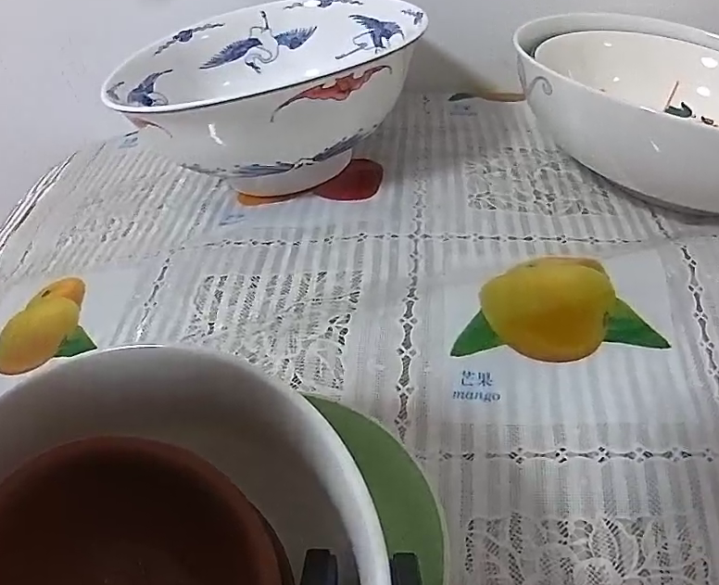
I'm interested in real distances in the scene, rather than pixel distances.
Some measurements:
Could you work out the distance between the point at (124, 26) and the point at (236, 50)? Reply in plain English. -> The distance separating the point at (124, 26) and the point at (236, 50) is roughly 10.5 cm.
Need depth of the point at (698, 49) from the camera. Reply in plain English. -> The point at (698, 49) lies at roughly 32.0 cm from the camera.
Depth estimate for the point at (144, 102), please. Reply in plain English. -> The camera sees the point at (144, 102) at a depth of 31.8 cm.
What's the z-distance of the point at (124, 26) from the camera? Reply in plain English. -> The range from the camera to the point at (124, 26) is 38.5 cm.
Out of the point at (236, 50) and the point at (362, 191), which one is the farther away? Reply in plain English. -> Between the point at (236, 50) and the point at (362, 191), the more distant from the lens is the point at (236, 50).
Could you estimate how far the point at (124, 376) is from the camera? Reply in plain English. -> The point at (124, 376) sits 13.7 cm from the camera.
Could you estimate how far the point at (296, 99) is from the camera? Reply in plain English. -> In this image, the depth of the point at (296, 99) is roughly 24.4 cm.
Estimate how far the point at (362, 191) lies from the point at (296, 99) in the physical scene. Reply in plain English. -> The estimated distance from the point at (362, 191) to the point at (296, 99) is 7.9 cm.
